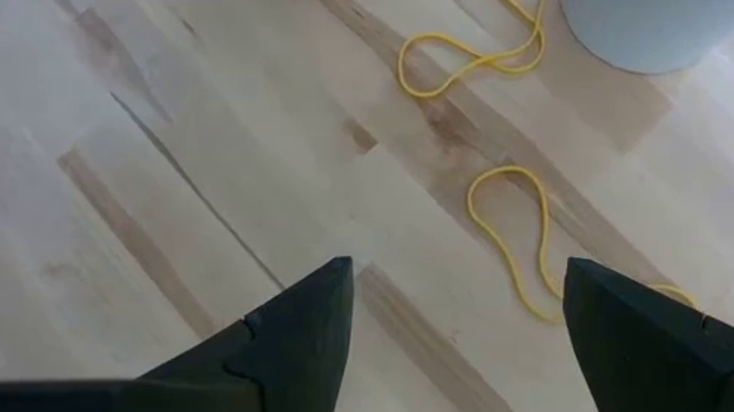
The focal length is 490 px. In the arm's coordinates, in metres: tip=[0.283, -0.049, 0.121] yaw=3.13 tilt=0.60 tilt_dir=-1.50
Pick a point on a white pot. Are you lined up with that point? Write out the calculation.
White pot: pixel (651, 9)
Where the gripper would land if lowered vertically: (458, 301)
Error right in the image ≈ 0.089 m
Error up in the image ≈ 0.128 m
Image right, in the arm's axes = (cos(yaw), sin(yaw)) = (cos(3.13), sin(3.13)) = (-1.000, 0.012)
Image up, in the arm's axes = (-sin(yaw), cos(yaw)) = (-0.012, -1.000)
Move = error right × image right + error up × image up = 0.089 × (-1.000, 0.012) + 0.128 × (-0.012, -1.000) = (-0.091, -0.127) m
Goal = tip + move = (0.283, -0.049) + (-0.091, -0.127) = (0.192, -0.176) m
Length of the move = √((-0.091)² + (-0.127)²) = 0.156 m
Lined up (within 0.02 m)? 0.156 ≥ 0.02, so no
